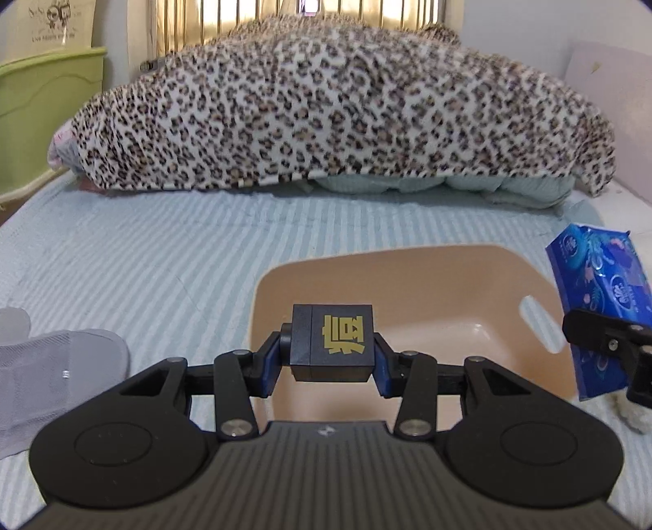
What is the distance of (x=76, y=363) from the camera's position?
0.251 meters

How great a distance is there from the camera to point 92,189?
25.66 inches

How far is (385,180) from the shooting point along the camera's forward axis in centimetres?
61.1

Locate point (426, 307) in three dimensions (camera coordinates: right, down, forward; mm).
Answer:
(116, 50, 341)

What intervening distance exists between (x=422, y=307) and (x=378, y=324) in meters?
0.056

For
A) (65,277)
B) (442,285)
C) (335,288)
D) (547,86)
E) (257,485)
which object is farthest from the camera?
(547,86)

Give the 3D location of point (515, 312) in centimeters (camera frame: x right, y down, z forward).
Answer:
(22.4, 5.6, 30.8)

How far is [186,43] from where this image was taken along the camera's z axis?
1302mm

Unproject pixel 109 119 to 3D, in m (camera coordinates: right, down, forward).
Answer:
(-0.532, -0.356, 0.537)

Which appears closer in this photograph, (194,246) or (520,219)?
(194,246)

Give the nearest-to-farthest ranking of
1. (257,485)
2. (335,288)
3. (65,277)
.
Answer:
(257,485) < (335,288) < (65,277)

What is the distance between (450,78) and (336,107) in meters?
0.240

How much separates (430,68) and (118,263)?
26.59 inches

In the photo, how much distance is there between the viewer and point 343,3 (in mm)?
1266

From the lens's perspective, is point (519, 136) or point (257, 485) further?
point (519, 136)

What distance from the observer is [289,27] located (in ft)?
3.143

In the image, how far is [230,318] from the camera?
35.0 cm

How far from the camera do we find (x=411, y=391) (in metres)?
0.075

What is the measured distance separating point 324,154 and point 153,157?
384mm

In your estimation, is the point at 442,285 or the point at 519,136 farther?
the point at 519,136

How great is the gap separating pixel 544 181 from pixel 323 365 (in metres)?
0.703

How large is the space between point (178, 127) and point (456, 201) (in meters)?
0.636

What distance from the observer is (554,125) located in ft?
1.555
